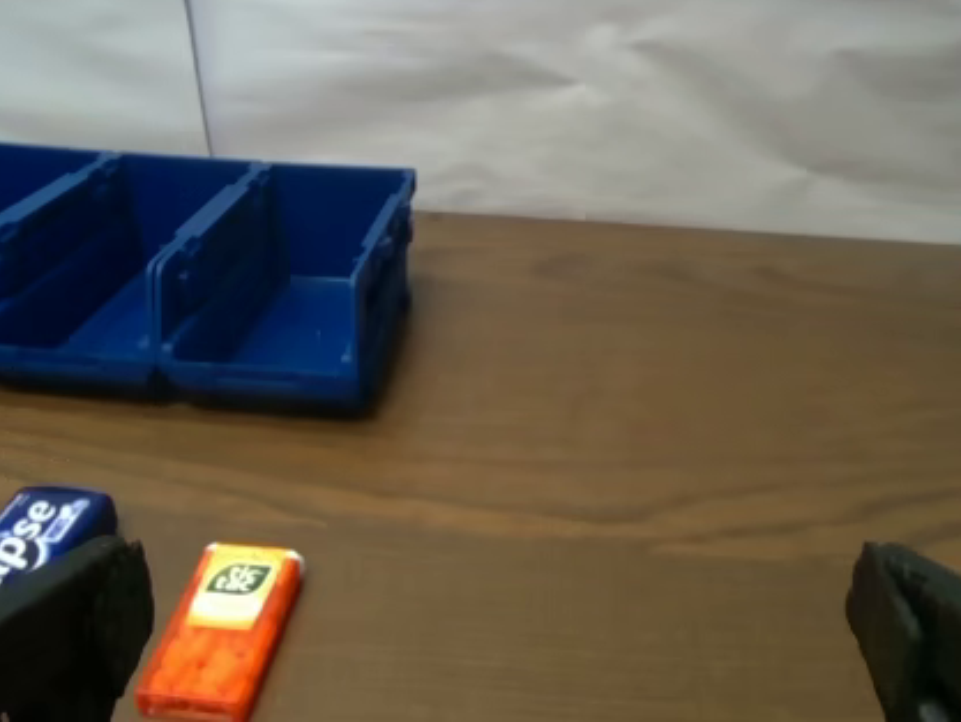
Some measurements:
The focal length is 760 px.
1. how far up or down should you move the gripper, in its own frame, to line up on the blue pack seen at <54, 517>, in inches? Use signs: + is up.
-5.2
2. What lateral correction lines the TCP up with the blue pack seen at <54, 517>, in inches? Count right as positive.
-7.0
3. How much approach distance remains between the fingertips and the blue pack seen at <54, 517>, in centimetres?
14.1
